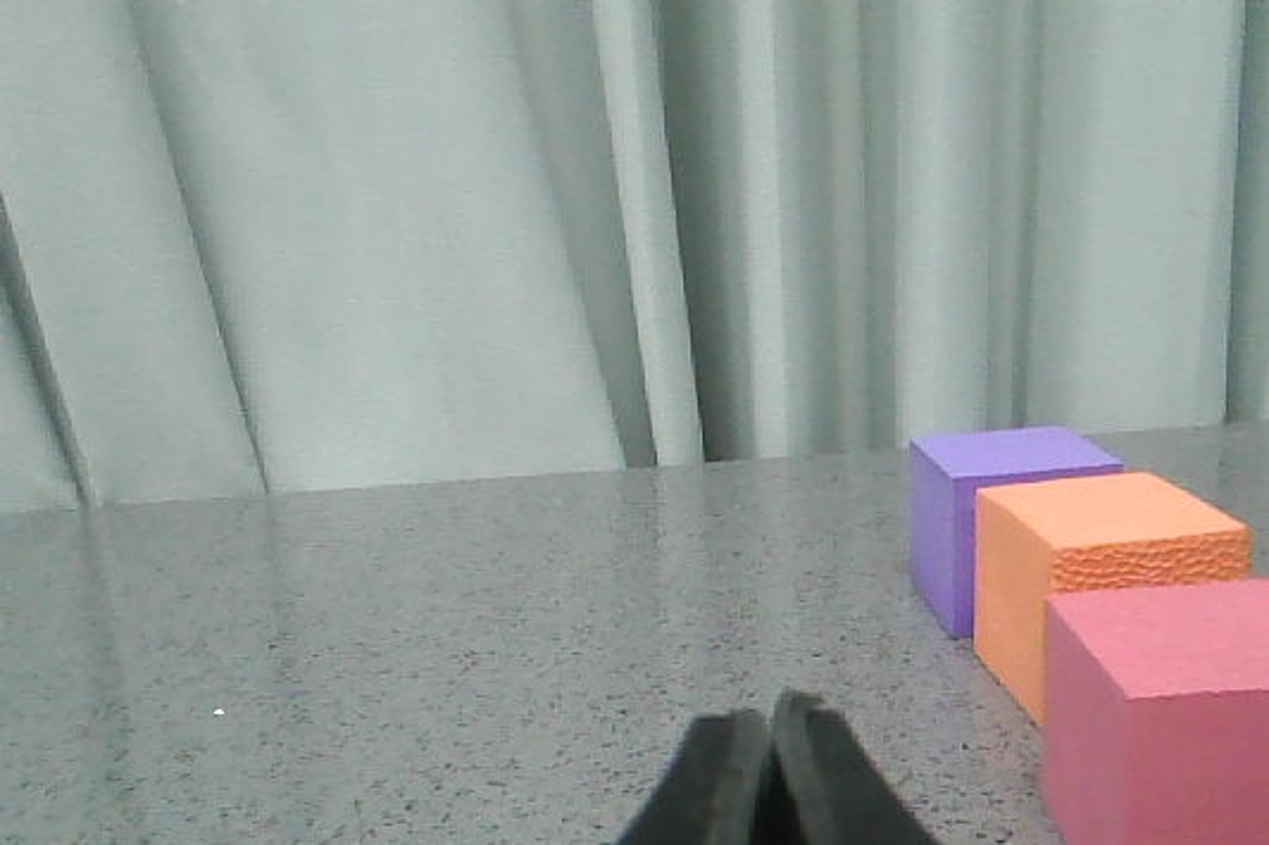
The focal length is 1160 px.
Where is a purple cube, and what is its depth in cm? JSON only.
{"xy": [955, 465], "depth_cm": 41.3}
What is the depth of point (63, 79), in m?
0.574
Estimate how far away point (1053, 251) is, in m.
0.678
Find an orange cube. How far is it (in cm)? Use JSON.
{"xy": [1129, 529], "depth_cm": 33.5}
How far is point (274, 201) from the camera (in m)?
0.617
